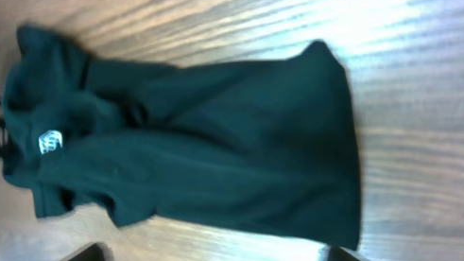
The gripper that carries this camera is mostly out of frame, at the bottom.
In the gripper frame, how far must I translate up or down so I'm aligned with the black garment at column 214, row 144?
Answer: Move 3.3cm down.
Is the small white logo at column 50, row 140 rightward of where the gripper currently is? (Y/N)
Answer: N
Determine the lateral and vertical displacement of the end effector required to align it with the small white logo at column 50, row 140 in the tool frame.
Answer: Go 16.9cm left and 5.2cm down.
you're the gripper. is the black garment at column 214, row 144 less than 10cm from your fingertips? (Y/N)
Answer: N
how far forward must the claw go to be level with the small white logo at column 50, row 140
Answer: Still 21.3cm.
